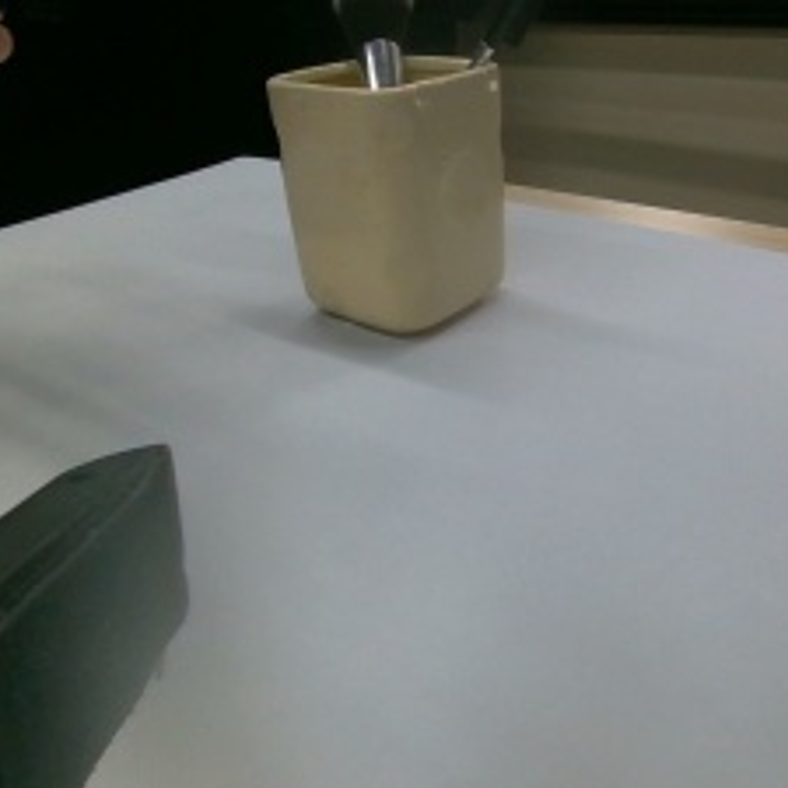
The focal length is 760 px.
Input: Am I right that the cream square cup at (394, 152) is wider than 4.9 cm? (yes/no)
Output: yes
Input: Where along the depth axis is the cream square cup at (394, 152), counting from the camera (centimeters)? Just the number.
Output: 30.2
